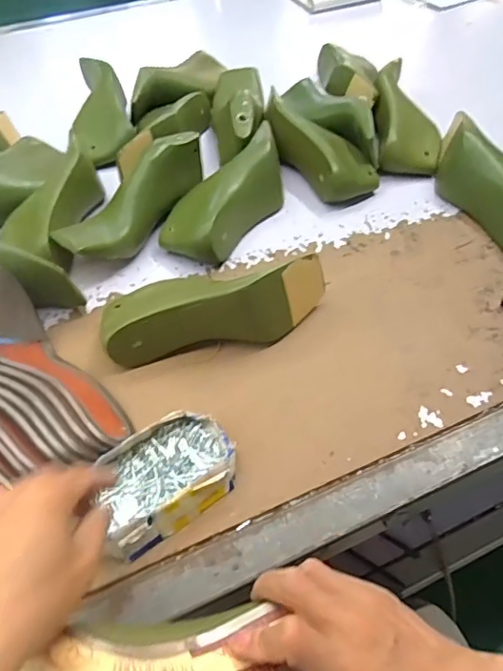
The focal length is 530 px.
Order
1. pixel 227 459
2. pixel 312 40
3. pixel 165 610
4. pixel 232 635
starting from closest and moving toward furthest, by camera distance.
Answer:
pixel 232 635
pixel 165 610
pixel 227 459
pixel 312 40

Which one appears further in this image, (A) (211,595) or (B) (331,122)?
(B) (331,122)

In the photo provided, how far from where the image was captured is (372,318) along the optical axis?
56.0 centimetres

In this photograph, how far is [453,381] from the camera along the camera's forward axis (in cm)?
50.0

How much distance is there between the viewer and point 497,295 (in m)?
0.57

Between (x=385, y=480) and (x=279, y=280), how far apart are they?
20.1 centimetres

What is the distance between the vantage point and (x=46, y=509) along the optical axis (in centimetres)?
28.7

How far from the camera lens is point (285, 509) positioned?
0.43 meters

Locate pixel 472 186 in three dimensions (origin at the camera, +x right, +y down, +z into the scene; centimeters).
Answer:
(27.0, -18.1, 65.1)

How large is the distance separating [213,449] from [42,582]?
7.90 inches

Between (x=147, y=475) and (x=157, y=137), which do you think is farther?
(x=157, y=137)

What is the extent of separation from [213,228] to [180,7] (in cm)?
87.3

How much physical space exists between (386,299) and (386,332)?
0.04 metres

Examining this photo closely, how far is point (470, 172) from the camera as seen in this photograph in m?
0.65

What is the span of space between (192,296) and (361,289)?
0.19 meters

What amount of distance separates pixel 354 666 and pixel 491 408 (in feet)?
0.90

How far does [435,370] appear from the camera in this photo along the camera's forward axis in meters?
0.51

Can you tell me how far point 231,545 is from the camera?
0.41 m

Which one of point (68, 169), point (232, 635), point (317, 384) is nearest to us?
point (232, 635)

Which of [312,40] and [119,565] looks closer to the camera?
[119,565]

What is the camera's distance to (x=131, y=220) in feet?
1.97

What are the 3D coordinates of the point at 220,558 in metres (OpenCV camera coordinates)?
(-0.023, 0.167, 0.402)

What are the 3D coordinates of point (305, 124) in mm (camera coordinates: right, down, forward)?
(71, -278, 706)
